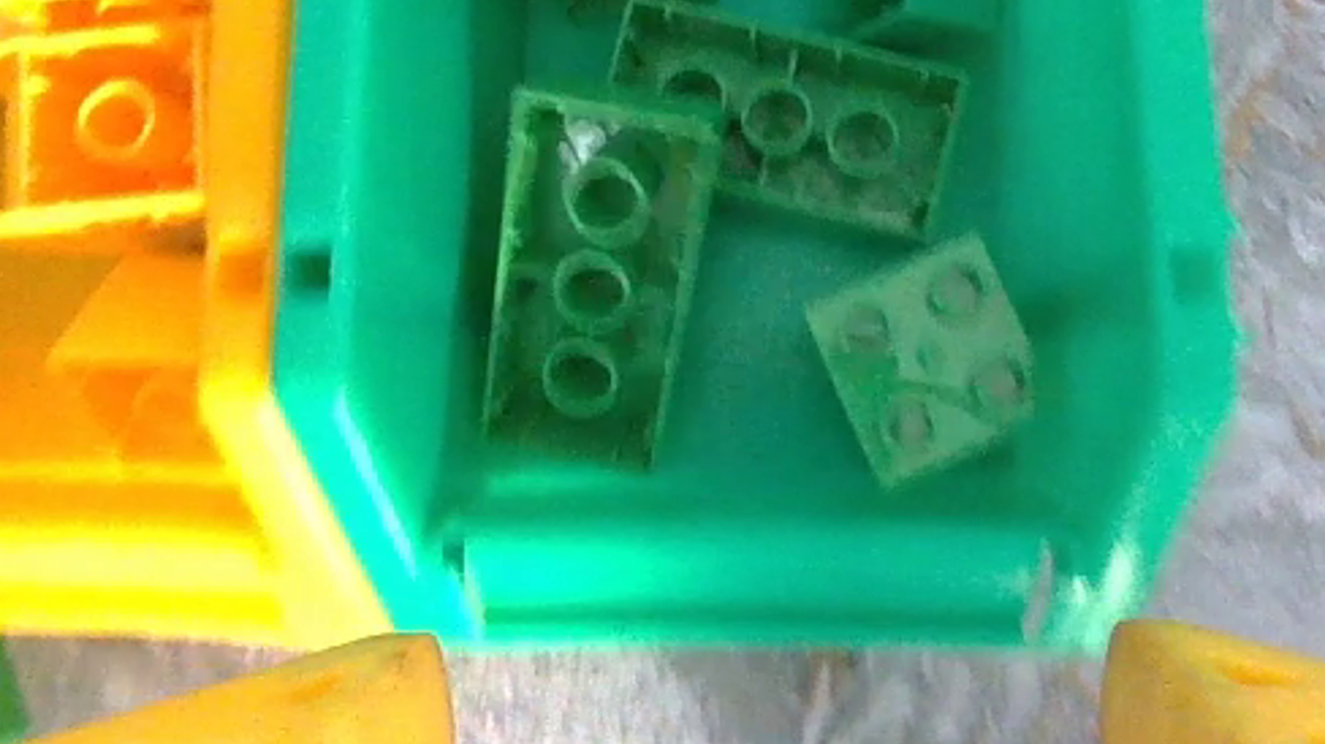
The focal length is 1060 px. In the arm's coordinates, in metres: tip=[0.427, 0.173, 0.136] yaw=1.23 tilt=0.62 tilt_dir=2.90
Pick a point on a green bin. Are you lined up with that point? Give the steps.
Green bin: at (764, 577)
Where the gripper would land, going straight down: (808, 585)
Error right in the picture ≈ -0.008 m
Error up in the picture ≈ 0.000 m
Picture right, in the arm's axes = (cos(yaw), sin(yaw)) = (cos(1.23), sin(1.23)) = (0.334, 0.942)
Picture up, in the arm's axes = (-sin(yaw), cos(yaw)) = (-0.942, 0.334)
Move = error right × picture right + error up × picture up = -0.008 × (0.334, 0.942) + 0.000 × (-0.942, 0.334) = (-0.003, -0.008) m
Target = tip + move = (0.427, 0.173) + (-0.003, -0.008) = (0.424, 0.165) m
Distance to move = √((-0.003)² + (-0.008)²) = 0.009 m
Lined up (within 0.02 m)? 0.009 < 0.02, so yes
